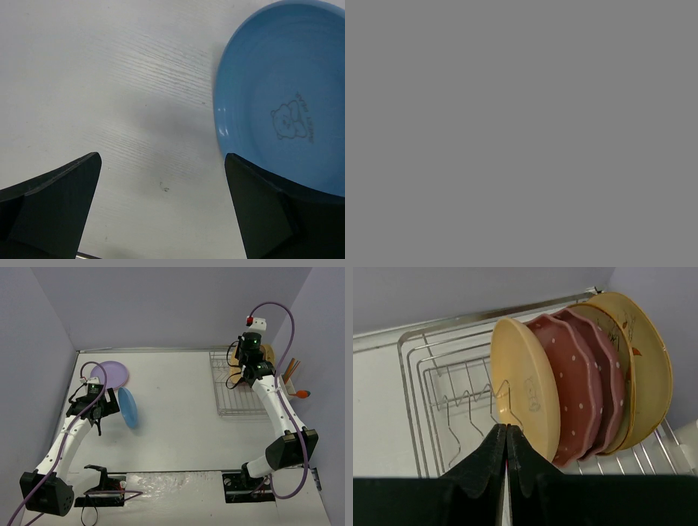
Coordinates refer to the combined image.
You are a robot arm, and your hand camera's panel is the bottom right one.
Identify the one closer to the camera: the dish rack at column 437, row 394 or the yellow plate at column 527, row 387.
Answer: The yellow plate.
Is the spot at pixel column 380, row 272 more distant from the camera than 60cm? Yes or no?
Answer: No.
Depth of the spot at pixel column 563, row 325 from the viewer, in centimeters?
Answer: 33.0cm.
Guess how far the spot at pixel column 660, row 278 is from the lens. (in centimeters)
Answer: 46.0cm.
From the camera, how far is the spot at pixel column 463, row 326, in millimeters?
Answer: 533mm.
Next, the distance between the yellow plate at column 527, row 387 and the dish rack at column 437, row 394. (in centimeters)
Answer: 18.4cm.
